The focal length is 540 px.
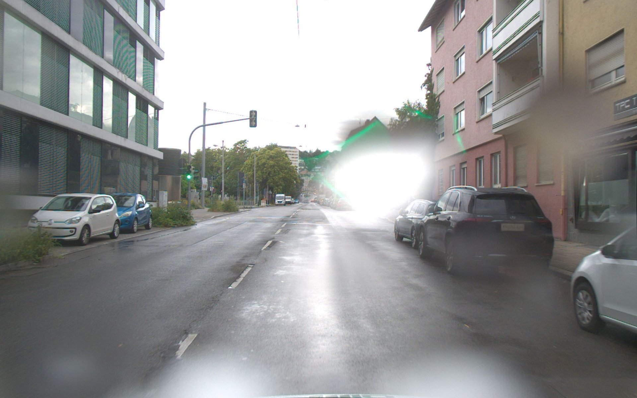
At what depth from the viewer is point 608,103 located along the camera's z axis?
14.4 m

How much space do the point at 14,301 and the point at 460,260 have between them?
7.73 metres

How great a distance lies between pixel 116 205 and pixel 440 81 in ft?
72.0

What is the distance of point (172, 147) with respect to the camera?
4972 cm

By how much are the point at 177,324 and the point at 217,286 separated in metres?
2.53

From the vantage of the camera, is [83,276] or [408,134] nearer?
[83,276]

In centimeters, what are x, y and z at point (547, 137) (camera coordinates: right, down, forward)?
(775, -193, 1853)

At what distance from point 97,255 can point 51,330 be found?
8302 millimetres

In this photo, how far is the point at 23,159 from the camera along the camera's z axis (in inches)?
843

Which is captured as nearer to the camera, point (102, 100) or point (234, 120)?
point (102, 100)

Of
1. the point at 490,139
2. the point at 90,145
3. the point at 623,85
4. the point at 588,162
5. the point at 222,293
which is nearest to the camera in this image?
the point at 222,293

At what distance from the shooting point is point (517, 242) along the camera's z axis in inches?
402

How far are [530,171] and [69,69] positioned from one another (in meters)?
21.0

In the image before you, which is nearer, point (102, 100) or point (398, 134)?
point (102, 100)

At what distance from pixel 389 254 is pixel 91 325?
9.37 metres

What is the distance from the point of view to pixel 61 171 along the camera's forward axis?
24511 millimetres

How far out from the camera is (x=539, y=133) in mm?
18967

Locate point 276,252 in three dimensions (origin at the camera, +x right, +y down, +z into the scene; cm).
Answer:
(-125, 142, 1411)

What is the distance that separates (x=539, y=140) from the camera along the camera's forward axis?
1892 cm

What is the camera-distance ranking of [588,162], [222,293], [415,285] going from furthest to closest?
[588,162]
[415,285]
[222,293]

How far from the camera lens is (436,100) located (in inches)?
1343

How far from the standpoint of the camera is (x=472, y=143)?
86.4ft

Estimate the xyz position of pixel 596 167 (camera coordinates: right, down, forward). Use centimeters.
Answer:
(854, -84, 1675)
